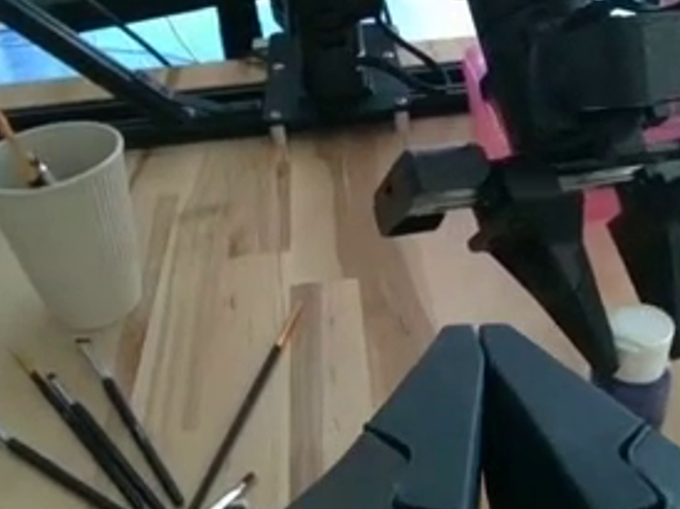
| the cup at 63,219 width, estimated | 6.7 centimeters |
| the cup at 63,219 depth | 44.0 centimeters |
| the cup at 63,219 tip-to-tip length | 12.4 centimeters |
